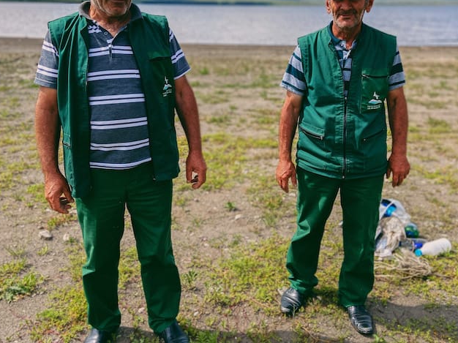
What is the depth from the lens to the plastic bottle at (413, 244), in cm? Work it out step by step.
Edge pixels: (400, 241), (426, 242)
Real span across the line of sight ≈ 30.0 cm
Apparent span = √((426 − 400)² + (242 − 241)²) = 26 px
Focal length ≈ 460 px
Distance from the camera = focal length × real span ÷ apparent span = 460 × 30.0 ÷ 26 = 530.8 cm
